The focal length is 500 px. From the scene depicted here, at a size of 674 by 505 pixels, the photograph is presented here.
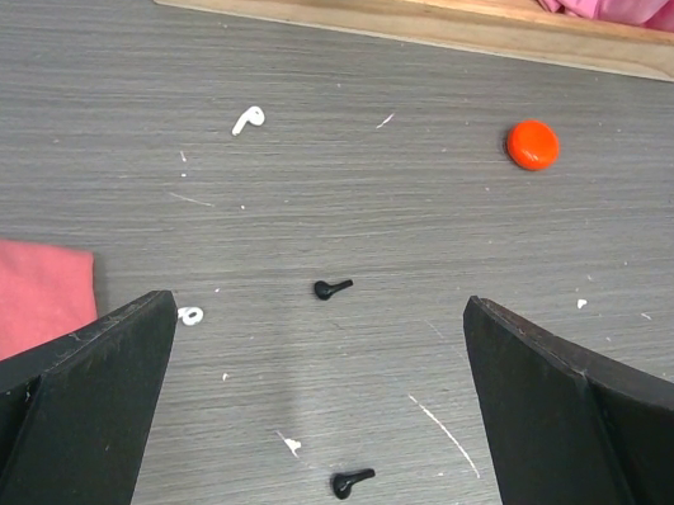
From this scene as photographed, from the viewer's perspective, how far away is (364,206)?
43.0 cm

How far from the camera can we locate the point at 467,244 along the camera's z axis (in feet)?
1.440

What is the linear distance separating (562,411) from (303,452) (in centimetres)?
29.7

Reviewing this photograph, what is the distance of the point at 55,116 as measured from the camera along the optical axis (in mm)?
398

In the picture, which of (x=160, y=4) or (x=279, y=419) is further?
(x=160, y=4)

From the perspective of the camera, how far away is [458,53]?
50.8 cm

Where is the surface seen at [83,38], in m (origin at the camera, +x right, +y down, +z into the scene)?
(-0.223, -0.188, 0.426)

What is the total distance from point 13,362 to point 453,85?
47.8 centimetres

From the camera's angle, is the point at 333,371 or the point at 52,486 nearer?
the point at 52,486

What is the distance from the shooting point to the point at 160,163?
1.326 feet

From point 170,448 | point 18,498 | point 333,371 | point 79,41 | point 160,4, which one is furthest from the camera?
point 160,4

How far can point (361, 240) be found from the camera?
1.375ft

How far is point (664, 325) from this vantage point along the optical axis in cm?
45.4

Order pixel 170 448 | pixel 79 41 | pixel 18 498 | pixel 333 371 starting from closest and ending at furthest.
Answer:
pixel 18 498 < pixel 170 448 < pixel 333 371 < pixel 79 41

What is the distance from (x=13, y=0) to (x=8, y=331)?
0.990 ft

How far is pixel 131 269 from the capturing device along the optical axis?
1.221 ft

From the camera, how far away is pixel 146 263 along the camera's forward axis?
1.234 ft

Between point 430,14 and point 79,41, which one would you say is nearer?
point 79,41

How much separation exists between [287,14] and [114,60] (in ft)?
0.535

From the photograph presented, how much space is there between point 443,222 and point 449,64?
6.93 inches

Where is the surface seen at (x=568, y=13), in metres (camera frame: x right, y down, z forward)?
(0.248, -0.257, 0.531)

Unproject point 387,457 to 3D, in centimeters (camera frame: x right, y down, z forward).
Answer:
(3.7, 15.1, 36.8)

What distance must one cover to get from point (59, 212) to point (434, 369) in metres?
0.317
